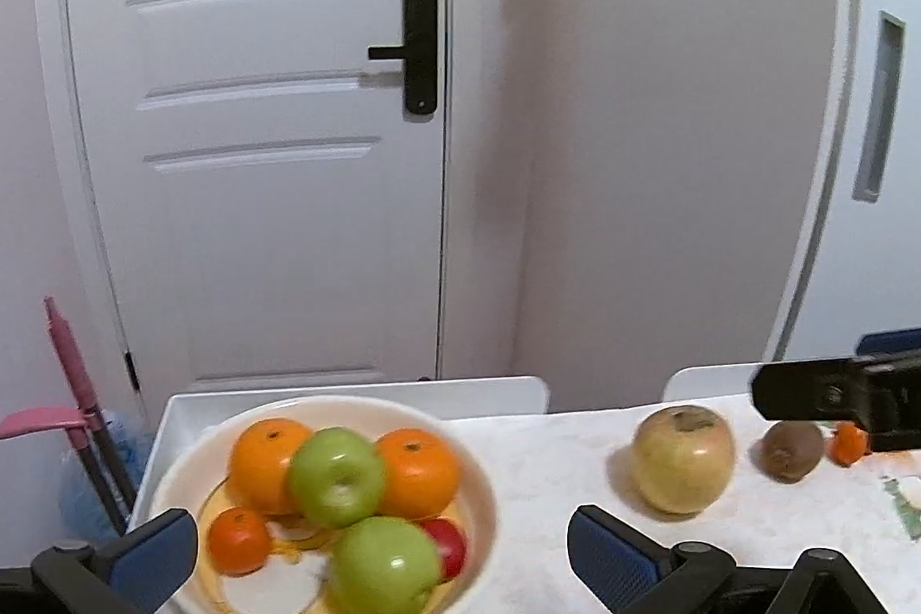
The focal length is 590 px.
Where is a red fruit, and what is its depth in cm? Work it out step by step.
Pixel: (450, 543)
Opposite edges: (435, 518), (460, 572)
Apparent span = sqrt((460 - 435)**2 + (572 - 518)**2) = 60 px
Physical span ~ 3.3 cm
Depth = focal length * physical span / apparent span = 590 * 3.3 / 60 = 32.5 cm
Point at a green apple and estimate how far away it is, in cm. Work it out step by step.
Pixel: (383, 565)
Opposite edges: (335, 543), (428, 600)
Apparent span = sqrt((428 - 335)**2 + (600 - 543)**2) = 109 px
Physical span ~ 5.3 cm
Depth = focal length * physical span / apparent span = 590 * 5.3 / 109 = 28.7 cm
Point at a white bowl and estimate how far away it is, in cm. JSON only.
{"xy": [198, 472], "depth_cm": 35.7}
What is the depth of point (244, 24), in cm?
98.6
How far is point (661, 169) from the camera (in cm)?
70.2
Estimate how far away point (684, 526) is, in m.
0.35
